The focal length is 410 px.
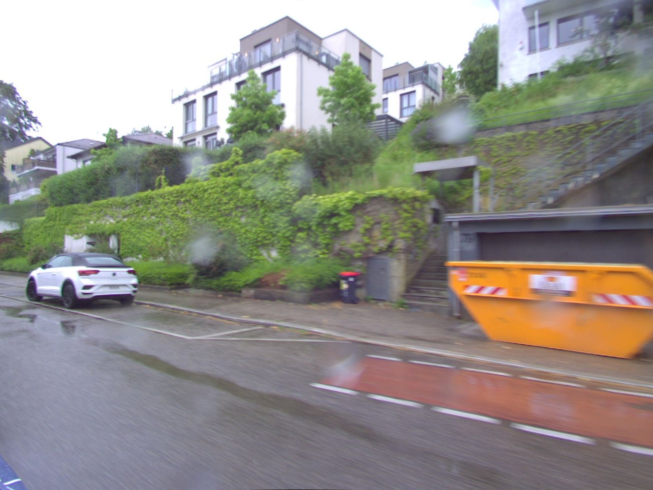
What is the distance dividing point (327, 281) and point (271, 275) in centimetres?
174

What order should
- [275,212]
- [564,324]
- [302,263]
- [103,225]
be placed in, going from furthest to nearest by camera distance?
[103,225]
[275,212]
[302,263]
[564,324]

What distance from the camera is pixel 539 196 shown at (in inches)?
550

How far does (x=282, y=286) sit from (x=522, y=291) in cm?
605

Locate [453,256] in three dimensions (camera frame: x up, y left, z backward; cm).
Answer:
(-33, -372, -1225)

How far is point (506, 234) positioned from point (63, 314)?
11.0 m

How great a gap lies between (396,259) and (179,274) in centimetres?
826

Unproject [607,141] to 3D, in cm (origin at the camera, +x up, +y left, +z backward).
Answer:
(334, -925, -1407)

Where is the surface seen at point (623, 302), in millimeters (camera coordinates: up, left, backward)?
(-860, -4593, -6609)

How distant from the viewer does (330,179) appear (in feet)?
42.8

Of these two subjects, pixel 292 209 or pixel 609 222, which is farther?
pixel 292 209

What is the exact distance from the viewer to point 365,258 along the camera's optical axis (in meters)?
12.0

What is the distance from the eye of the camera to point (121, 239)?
20.3 m

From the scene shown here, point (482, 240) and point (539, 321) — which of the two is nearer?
point (539, 321)

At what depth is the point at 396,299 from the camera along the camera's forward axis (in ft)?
37.6

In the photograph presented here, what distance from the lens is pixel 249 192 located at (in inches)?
577

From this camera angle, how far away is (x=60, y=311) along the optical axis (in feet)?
33.9

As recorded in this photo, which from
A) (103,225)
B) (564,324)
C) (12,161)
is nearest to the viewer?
(564,324)

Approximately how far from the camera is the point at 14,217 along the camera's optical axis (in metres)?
29.2

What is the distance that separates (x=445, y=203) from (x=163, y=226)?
1223 cm

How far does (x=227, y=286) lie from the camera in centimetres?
1275

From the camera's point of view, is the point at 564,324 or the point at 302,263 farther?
the point at 302,263

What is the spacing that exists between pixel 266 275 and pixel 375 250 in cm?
322
